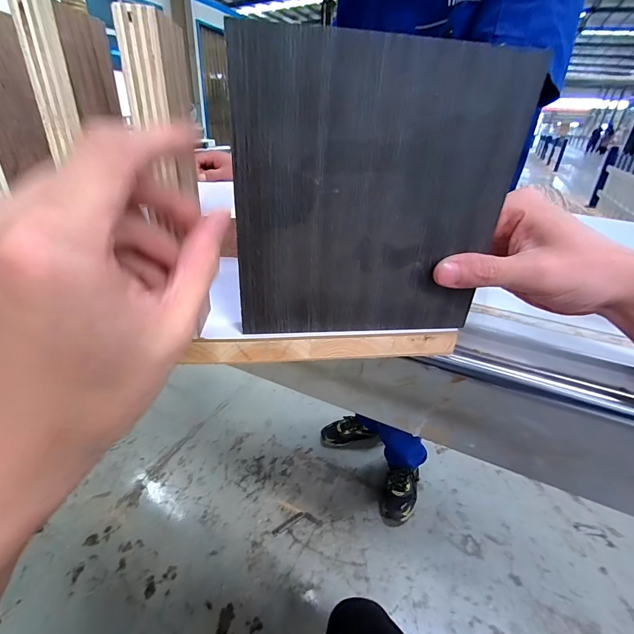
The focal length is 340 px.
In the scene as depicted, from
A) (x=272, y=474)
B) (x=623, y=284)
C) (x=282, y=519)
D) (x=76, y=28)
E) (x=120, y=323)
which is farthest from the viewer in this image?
(x=272, y=474)

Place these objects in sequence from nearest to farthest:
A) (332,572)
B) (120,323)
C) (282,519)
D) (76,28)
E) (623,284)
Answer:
1. (120,323)
2. (76,28)
3. (623,284)
4. (332,572)
5. (282,519)

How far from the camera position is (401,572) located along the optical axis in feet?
2.904

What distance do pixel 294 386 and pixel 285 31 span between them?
13.86 inches

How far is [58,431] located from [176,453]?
119.1 centimetres

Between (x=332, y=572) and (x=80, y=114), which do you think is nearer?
(x=80, y=114)

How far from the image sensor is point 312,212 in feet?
0.643

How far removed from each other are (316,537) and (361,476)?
9.19 inches

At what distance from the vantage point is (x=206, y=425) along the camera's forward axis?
1.268 m

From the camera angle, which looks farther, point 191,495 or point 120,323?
point 191,495

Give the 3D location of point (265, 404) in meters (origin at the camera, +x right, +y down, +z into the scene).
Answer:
(-0.197, 0.338, 1.321)

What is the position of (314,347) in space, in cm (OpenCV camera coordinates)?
(-0.2, 2.2, 23.9)

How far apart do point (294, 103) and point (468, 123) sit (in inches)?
3.63

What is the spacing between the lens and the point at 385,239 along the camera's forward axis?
210 millimetres

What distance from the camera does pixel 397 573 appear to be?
883 mm

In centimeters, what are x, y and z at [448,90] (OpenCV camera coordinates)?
(6.7, -11.4, 17.3)

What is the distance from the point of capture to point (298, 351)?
0.238 metres

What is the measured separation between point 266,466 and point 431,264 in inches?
42.61

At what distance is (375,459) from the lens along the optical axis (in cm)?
115.5

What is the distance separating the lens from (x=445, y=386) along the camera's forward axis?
33.5 cm

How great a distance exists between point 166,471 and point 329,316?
3.692 feet

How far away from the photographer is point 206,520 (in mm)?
985

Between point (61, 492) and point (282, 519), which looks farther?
point (282, 519)
